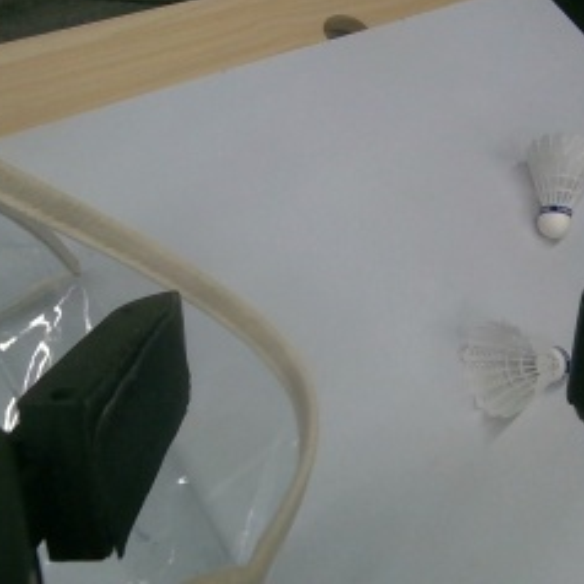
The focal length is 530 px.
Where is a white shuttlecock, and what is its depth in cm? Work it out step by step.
Pixel: (565, 155)
Edge pixels: (528, 167), (581, 193)
Size in pixels = sqrt((581 - 528)^2 + (193 - 167)^2) = 59 px
Real size: about 4.8 cm
Distance from the camera = focal length * real size / size in pixels = 530 * 4.8 / 59 = 43.1 cm
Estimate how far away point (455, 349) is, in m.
0.385
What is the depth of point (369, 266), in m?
0.395
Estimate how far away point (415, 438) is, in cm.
35.1
